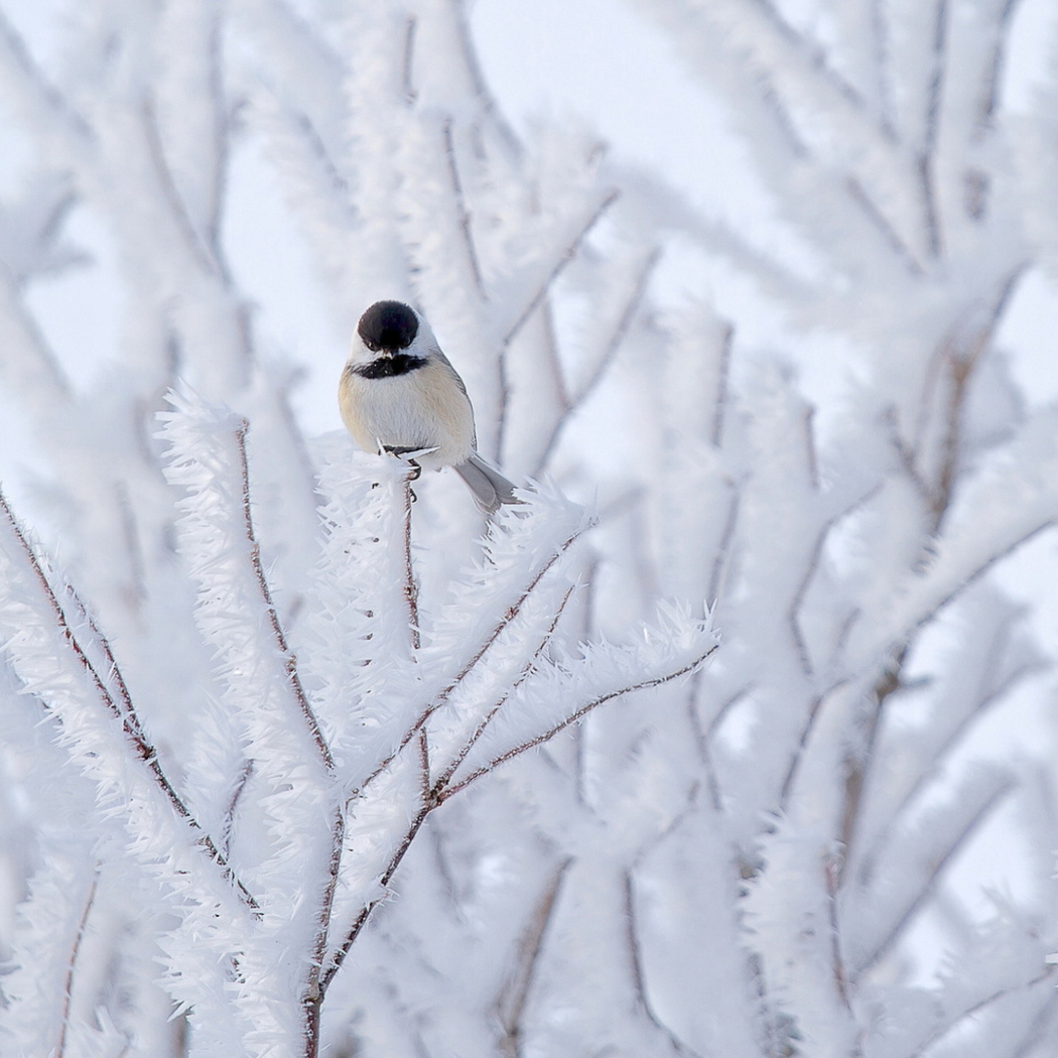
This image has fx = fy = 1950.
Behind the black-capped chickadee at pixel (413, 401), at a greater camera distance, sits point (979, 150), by 0.220 meters.
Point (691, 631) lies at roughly 0.745 meters from the camera.
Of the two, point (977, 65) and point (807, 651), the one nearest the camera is point (807, 651).
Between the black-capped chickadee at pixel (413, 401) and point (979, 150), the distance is 0.426 meters.
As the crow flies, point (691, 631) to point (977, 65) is 0.629 meters.
